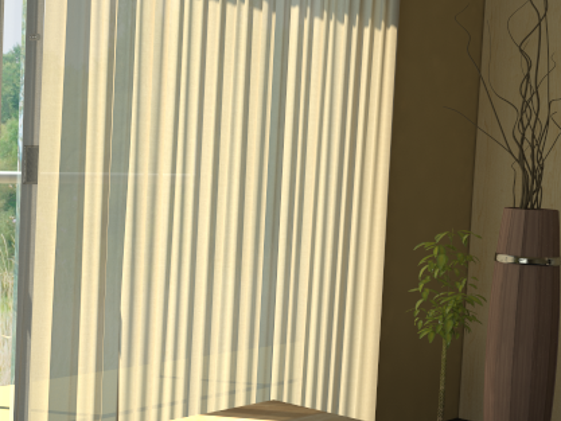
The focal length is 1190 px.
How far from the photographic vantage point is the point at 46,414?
337cm

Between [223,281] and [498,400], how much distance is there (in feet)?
3.36

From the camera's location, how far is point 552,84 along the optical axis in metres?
5.00

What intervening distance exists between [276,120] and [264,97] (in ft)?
0.36

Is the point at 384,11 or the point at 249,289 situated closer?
the point at 249,289

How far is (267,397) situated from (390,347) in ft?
2.76

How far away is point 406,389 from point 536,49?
1.50 metres

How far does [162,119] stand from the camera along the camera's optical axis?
144 inches

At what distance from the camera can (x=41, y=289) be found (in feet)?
10.9

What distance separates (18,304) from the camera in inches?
140

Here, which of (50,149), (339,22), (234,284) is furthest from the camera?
(339,22)

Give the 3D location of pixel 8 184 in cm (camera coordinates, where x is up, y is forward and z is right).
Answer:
(8, 351, -81)

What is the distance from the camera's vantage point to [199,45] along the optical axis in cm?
379

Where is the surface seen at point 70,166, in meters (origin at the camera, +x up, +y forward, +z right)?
(0.13, 3.39, -0.60)

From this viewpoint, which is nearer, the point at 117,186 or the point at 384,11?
the point at 117,186

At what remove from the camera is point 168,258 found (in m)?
3.73

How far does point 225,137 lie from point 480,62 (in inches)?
67.8

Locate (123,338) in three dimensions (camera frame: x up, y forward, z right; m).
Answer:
(-0.39, 3.62, -0.48)

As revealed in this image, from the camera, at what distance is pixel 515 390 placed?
4096mm

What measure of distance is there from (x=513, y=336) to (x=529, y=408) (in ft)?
0.81

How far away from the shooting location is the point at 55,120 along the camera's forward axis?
332 centimetres

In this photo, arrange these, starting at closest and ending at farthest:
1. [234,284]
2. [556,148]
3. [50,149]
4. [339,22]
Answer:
[50,149]
[234,284]
[339,22]
[556,148]

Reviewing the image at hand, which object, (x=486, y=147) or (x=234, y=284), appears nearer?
(x=234, y=284)
